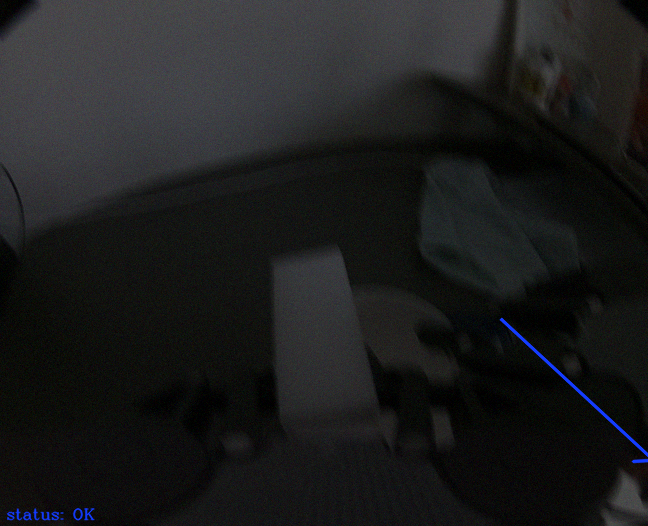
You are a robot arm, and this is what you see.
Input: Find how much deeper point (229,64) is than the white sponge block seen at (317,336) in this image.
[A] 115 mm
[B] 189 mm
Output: B
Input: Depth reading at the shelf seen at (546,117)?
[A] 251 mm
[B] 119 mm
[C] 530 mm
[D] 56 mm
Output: A
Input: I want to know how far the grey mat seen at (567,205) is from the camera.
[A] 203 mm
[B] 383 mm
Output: B
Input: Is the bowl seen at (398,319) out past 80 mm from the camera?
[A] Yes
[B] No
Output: A
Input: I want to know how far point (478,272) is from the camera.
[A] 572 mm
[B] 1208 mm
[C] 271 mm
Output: C
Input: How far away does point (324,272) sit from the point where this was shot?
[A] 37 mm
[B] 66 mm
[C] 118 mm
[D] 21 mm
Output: C
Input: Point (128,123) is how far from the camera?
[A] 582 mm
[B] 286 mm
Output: B
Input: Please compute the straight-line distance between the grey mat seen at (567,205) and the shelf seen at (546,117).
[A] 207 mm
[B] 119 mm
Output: A
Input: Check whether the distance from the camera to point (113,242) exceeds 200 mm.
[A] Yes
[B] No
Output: A
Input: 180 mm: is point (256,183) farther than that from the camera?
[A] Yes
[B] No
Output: A
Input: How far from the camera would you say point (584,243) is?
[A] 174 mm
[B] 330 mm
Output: B
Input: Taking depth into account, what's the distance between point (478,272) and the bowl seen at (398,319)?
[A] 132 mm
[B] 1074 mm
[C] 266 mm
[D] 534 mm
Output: A
